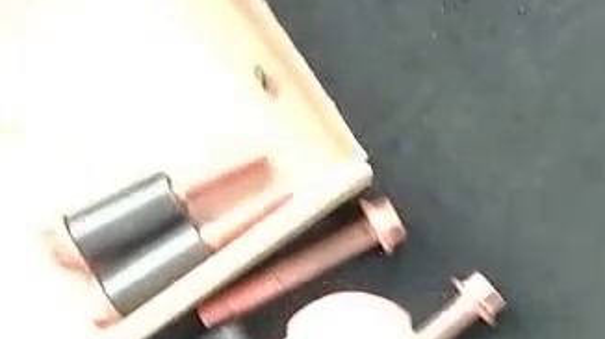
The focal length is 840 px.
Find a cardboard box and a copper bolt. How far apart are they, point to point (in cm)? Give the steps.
Cardboard box: at (64, 37), depth ≈ 27.7 cm
Copper bolt: at (381, 228), depth ≈ 27.6 cm
Offset in the image plane ≈ 12.1 cm
Depth offset = 27.7 - 27.6 = 0.1 cm
Straight-line distance = √(offset in the image plane² + depth offset²) = √(12.1² + 0.1²) = 12.1 cm
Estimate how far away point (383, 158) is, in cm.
28.6
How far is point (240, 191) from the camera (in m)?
0.279
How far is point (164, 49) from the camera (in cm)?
27.9
